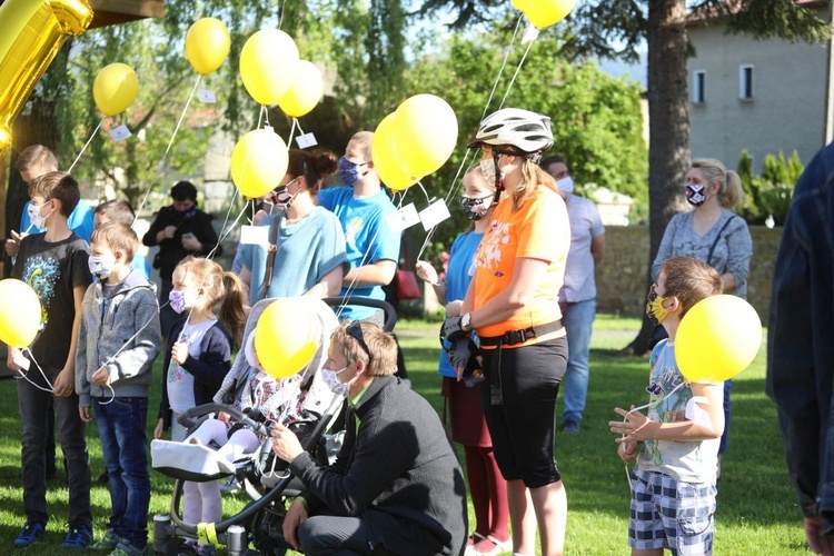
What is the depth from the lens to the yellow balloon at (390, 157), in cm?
463.7
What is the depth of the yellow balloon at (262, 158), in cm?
496.9
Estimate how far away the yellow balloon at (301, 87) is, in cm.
592.2
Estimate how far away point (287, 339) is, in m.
4.23
